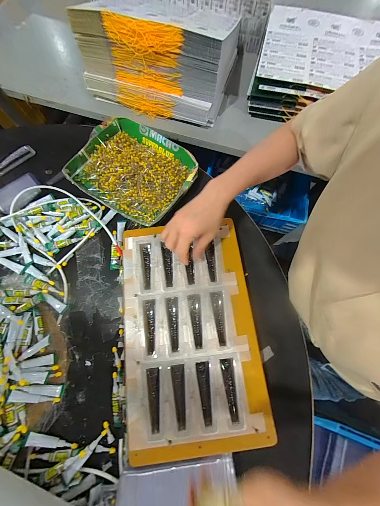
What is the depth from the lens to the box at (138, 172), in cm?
47.3
